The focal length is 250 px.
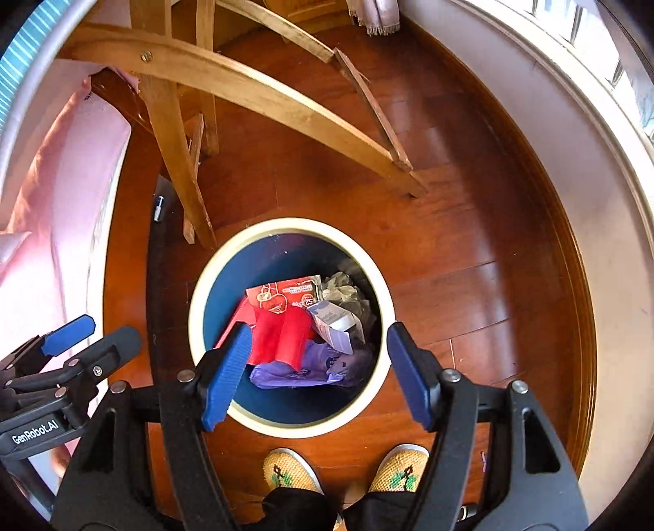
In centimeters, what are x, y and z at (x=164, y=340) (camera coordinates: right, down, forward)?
(-42.6, 23.0, 56.1)

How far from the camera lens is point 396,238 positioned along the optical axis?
47.4cm

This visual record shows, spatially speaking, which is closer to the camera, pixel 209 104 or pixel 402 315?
pixel 402 315

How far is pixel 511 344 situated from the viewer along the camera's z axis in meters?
0.360

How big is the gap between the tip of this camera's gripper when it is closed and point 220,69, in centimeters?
22.4

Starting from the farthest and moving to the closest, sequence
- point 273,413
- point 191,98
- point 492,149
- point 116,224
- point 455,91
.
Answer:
1. point 191,98
2. point 455,91
3. point 492,149
4. point 116,224
5. point 273,413

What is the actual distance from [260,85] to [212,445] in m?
0.735

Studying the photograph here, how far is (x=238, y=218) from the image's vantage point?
1.920 feet

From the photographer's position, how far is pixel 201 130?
547mm

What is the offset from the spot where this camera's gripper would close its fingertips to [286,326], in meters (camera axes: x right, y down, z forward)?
(-0.045, 0.057, 0.195)

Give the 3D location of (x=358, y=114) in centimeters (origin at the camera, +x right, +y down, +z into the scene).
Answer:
(10.3, -37.6, 57.8)

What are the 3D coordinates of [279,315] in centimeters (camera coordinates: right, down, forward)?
(-5.7, 8.2, 34.2)

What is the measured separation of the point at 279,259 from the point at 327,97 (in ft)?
1.821

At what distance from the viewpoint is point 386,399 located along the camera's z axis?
1.339 feet

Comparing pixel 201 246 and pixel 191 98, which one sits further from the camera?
pixel 191 98

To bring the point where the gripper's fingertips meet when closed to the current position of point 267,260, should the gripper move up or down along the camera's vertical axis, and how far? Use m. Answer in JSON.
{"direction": "up", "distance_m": 0.031}

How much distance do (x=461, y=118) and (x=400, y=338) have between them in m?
0.644

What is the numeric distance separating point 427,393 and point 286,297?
28.8cm

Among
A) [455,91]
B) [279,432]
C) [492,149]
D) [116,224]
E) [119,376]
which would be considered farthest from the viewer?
[455,91]

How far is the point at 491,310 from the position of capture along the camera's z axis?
390 millimetres

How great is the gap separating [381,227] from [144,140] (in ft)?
2.082

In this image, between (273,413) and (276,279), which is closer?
(273,413)

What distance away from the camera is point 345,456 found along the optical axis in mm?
391

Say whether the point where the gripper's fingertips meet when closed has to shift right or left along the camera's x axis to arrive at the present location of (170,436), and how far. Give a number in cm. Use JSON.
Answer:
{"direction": "left", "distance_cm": 4.2}

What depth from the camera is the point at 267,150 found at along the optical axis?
61.9 cm

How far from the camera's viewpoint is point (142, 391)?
0.213 ft

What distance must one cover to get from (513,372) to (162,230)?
3.214ft
